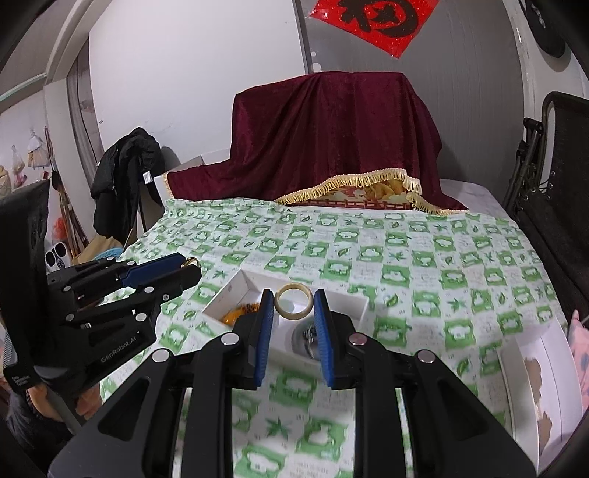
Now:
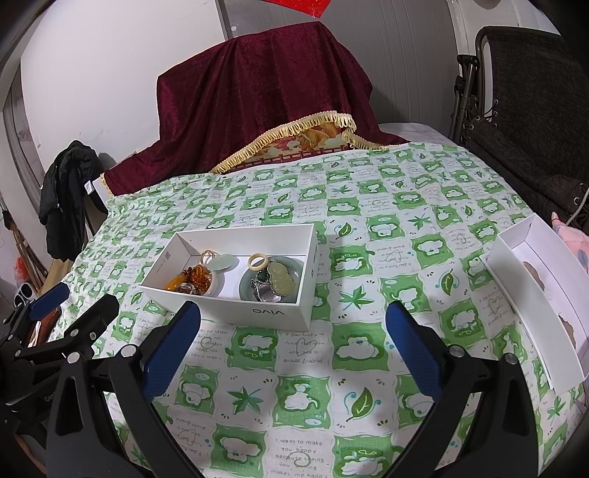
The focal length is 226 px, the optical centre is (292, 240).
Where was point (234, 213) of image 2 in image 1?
[295, 256]
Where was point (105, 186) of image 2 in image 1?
[167, 186]
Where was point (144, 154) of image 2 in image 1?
[212, 169]
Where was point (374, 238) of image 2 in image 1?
[415, 314]
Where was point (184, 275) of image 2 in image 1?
[242, 311]
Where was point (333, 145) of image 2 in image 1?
[396, 201]
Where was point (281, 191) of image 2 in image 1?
[342, 244]
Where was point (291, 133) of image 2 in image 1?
[360, 184]
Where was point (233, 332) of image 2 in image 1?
[279, 372]
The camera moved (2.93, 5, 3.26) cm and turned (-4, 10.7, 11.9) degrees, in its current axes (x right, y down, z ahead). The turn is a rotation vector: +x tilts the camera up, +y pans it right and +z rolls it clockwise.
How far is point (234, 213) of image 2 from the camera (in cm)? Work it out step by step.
Match in image 1: (295, 256)
Lens distortion: small
Corrected for the turn = (295, 256) rotated by (4, -10.7, -11.9) degrees = (254, 244)
Shift in y = 244 - 213 = 31 px
Pixels from centre = 244 - 240 = 4 px
Depth = (focal length * move down - pixels from centre * move ahead) / shift = (226 * 5 - 4 * 3.26) / 31 = (1130 - 13.04) / 31 = 1116.96 / 31 = 36.0 cm
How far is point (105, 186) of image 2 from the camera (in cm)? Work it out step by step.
Match in image 1: (167, 186)
Lens distortion: too large to triangulate
Estimated depth ≈ 49.8 cm
